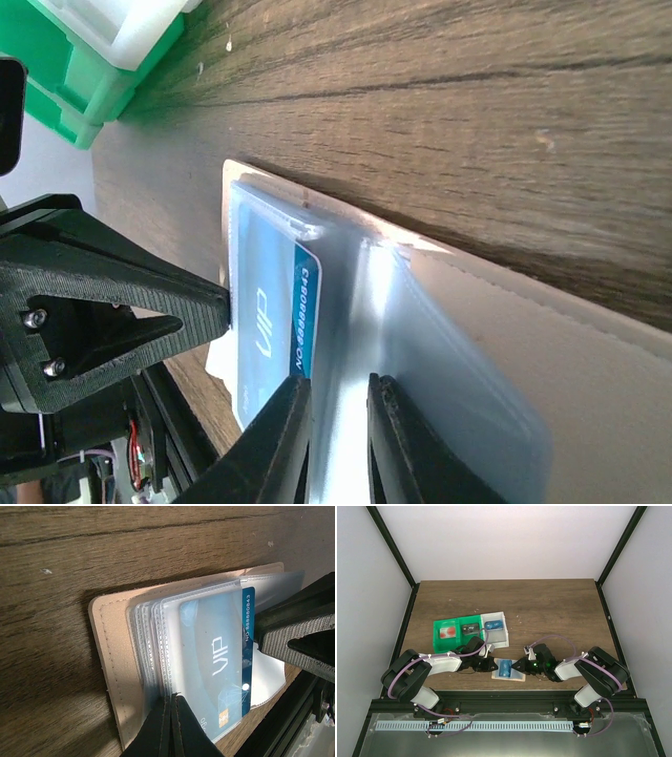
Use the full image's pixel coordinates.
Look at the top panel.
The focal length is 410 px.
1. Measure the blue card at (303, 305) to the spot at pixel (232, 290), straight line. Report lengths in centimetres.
4.9 centimetres
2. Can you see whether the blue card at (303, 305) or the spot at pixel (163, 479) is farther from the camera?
The spot at pixel (163, 479)
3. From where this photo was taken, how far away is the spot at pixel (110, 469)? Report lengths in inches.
29.6 inches
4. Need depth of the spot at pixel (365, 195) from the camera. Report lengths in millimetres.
101 millimetres
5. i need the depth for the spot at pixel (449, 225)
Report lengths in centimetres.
8.1 centimetres
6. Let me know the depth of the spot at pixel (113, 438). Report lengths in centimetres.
38.1 centimetres
